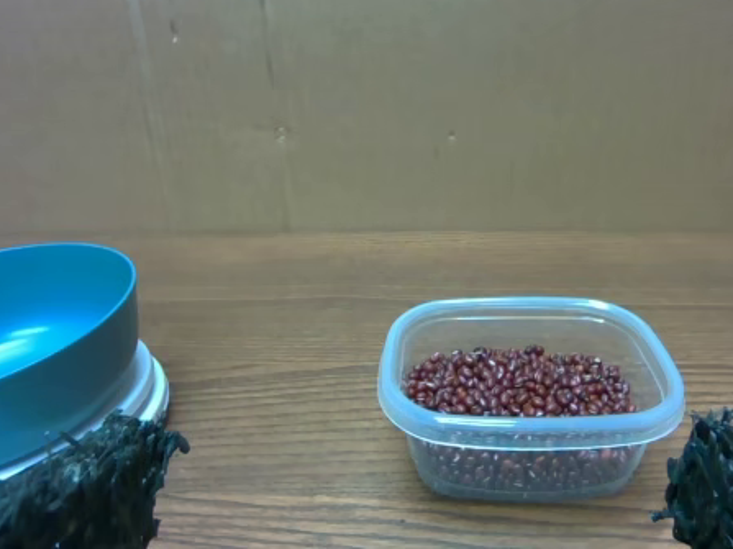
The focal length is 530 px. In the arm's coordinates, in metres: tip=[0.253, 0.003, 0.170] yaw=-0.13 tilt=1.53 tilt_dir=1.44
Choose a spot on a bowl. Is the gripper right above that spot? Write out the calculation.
Bowl: at (22, 312)
Spot straight below the gripper: below the picture
Offset right in the picture ≈ -0.284 m
Offset up in the picture ≈ 0.238 m
Picture right, in the arm's axes = (cos(yaw), sin(yaw)) = (cos(-0.13), sin(-0.13)) = (0.992, -0.130)
Picture up, in the arm's axes = (-sin(yaw), cos(yaw)) = (0.130, 0.992)
Move = offset right × picture right + offset up × picture up = -0.284 × (0.992, -0.130) + 0.238 × (0.130, 0.992) = (-0.251, 0.273) m
Goal = tip + move = (0.253, 0.003) + (-0.251, 0.273) = (0.002, 0.276) m
Length of the move = √((-0.251)² + 0.273²) = 0.371 m
Lined up (within 0.02 m)? 0.371 ≥ 0.02, so no
